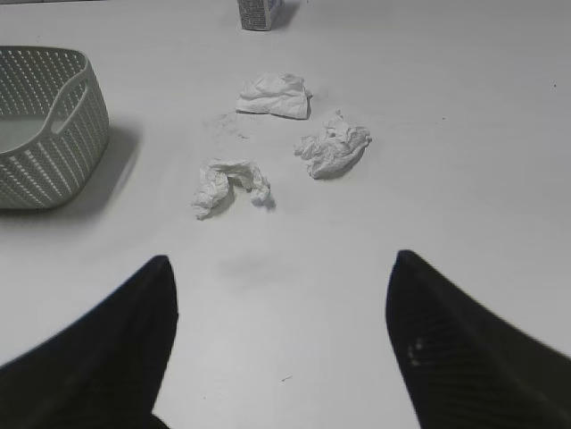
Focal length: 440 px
<question>Is the spot at pixel (302, 285) less than 8 inches away from where the picture was taken? Write 1 for yes and 0 for no.</question>
<answer>0</answer>
<question>Say the depth of the spot at pixel (255, 70). A rough figure will do. Reply in plain English.</question>
<answer>It's roughly 21 inches from the lens.</answer>
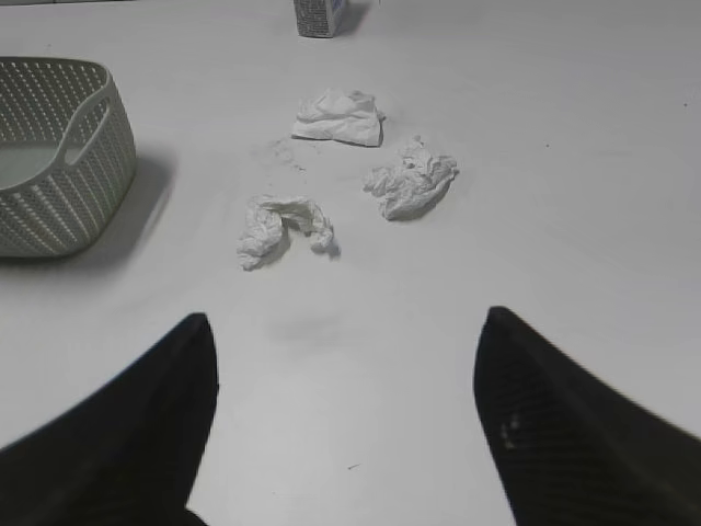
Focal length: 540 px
<question>Is the spot at pixel (415, 353) less than 7 inches away from where the picture was taken? Write 1 for yes and 0 for no.</question>
<answer>0</answer>
<question>Say the depth of the spot at pixel (640, 343). A rough figure will do. Reply in plain English.</question>
<answer>It's roughly 13 inches from the lens.</answer>
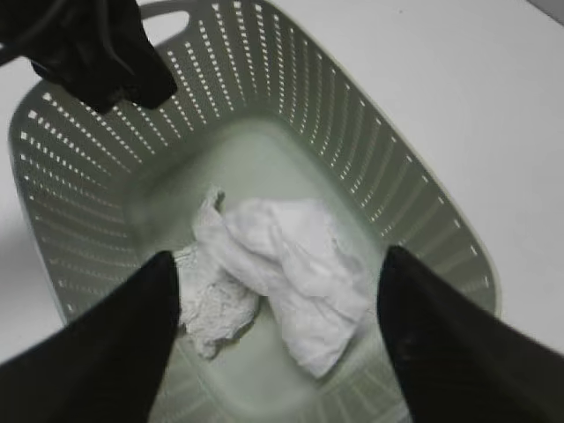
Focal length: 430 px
<question>Is the spot at pixel (373, 359) less than 7 inches away from where the picture was taken? Write 1 for yes and 0 for no.</question>
<answer>0</answer>
<question>Say the depth of the spot at pixel (196, 410). A rough figure will do. Reply in plain English.</question>
<answer>It's roughly 10 inches from the lens.</answer>
